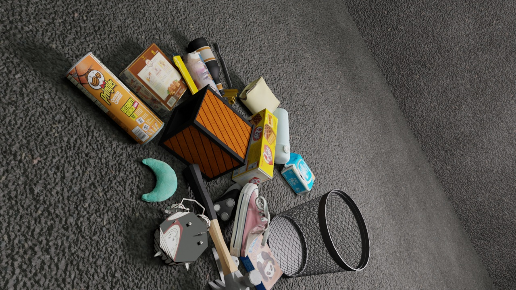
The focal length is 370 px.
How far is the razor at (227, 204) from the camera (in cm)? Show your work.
Edge pixels: (239, 184), (218, 217)
Physical size across the view ≈ 10.4 cm
Size in the image = √((239 − 218)² + (217 − 184)²) = 39 px
Distance from the camera = focal length × physical size / size in the image = 370 × 10.4 / 39 = 98.7 cm
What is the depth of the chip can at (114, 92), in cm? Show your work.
Edge pixels: (76, 62), (153, 137)
Physical size across the view ≈ 23.8 cm
Size in the image = √((153 − 76)² + (137 − 62)²) = 107 px
Distance from the camera = focal length × physical size / size in the image = 370 × 23.8 / 107 = 82.3 cm
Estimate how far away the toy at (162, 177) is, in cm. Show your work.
Edge pixels: (155, 159), (155, 202)
Physical size across the view ≈ 10.0 cm
Size in the image = 202 − 159 = 43 px
Distance from the camera = focal length × physical size / size in the image = 370 × 10.0 / 43 = 86.0 cm
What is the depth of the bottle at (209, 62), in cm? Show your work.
Edge pixels: (188, 45), (224, 93)
Physical size across the view ≈ 18.4 cm
Size in the image = √((224 − 188)² + (93 − 45)²) = 60 px
Distance from the camera = focal length × physical size / size in the image = 370 × 18.4 / 60 = 113.5 cm
